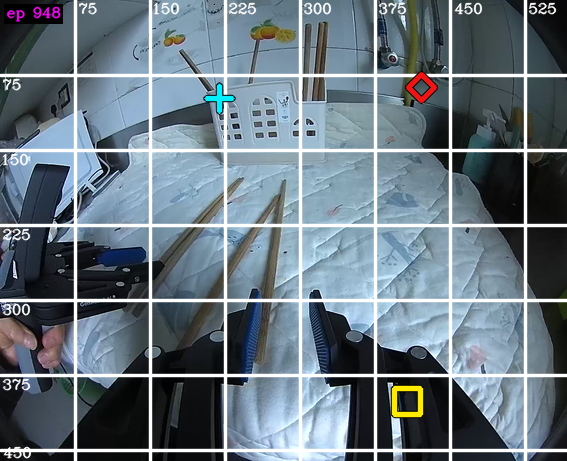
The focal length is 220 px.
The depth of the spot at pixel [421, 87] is 13.3 inches.
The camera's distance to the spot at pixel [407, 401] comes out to 1.9 inches.
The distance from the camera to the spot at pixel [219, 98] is 11.4 inches.
